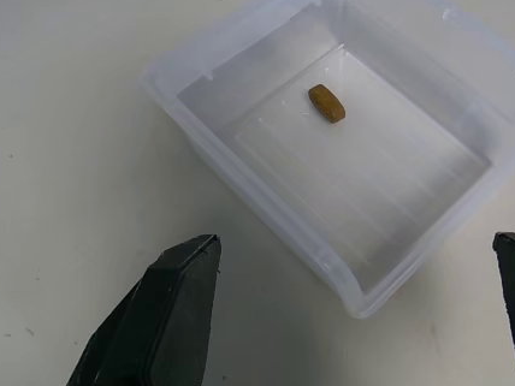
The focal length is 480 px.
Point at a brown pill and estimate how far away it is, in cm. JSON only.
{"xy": [327, 102], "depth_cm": 20.4}
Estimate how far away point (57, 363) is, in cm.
16.1
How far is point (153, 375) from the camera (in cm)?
8.0
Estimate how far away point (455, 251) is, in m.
0.182
